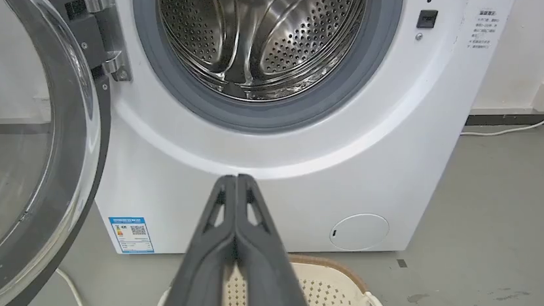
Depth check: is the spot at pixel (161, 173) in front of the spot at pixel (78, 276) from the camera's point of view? Yes.
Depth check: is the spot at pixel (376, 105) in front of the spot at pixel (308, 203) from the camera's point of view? Yes.
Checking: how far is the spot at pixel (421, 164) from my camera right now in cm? 54.3
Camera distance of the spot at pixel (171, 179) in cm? 52.9
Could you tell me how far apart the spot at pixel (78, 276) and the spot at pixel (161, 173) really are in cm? 33.3
